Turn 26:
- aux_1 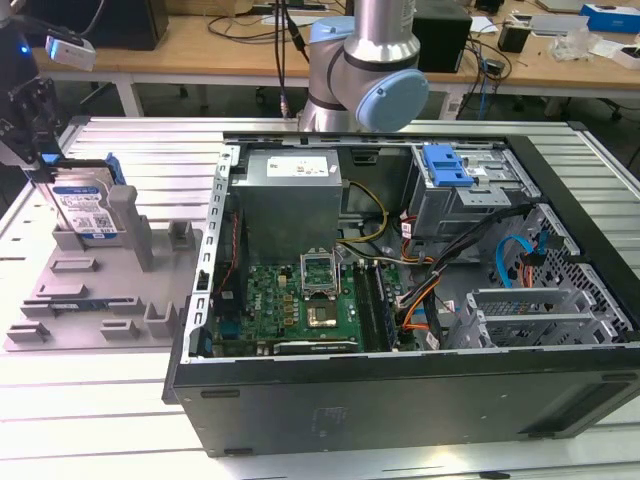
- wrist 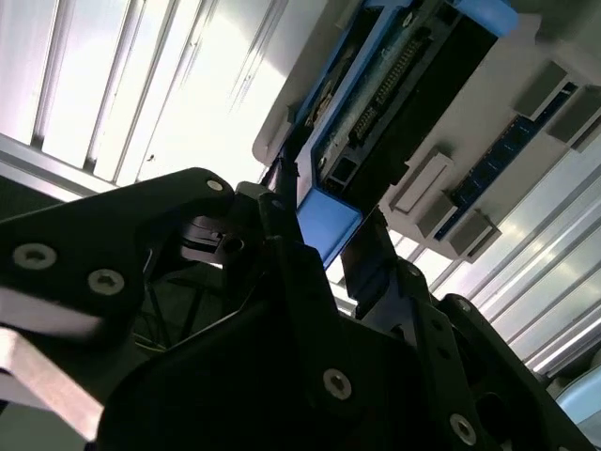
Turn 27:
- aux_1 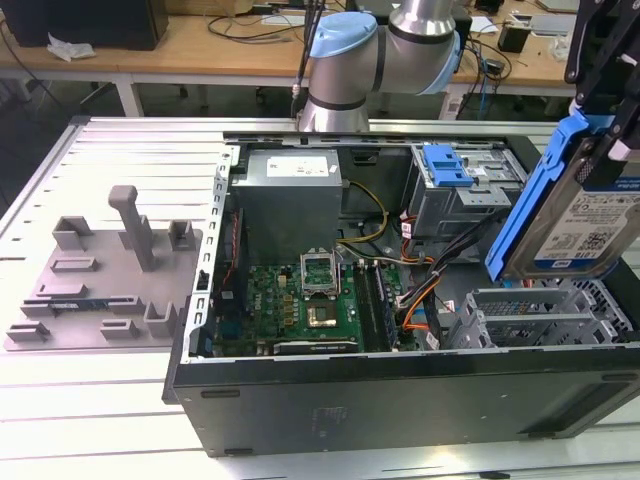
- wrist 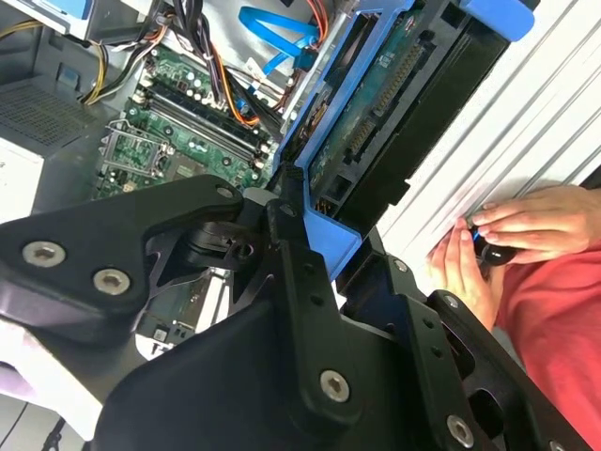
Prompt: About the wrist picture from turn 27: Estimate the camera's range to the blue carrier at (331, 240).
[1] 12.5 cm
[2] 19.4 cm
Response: 1

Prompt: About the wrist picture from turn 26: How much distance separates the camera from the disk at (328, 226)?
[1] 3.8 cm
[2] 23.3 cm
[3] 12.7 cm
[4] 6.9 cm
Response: 3

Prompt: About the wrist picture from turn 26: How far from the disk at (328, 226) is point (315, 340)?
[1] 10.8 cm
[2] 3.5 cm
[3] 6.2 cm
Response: 3

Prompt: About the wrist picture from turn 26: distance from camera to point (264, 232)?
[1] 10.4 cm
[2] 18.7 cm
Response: 1

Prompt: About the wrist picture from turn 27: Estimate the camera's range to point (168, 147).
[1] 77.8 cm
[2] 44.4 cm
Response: 2

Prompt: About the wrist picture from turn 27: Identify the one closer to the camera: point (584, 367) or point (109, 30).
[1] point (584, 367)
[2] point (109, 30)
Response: 2

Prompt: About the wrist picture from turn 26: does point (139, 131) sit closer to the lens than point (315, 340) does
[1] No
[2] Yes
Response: 1

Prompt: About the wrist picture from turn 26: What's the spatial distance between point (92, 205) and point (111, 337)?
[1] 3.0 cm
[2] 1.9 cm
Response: 1

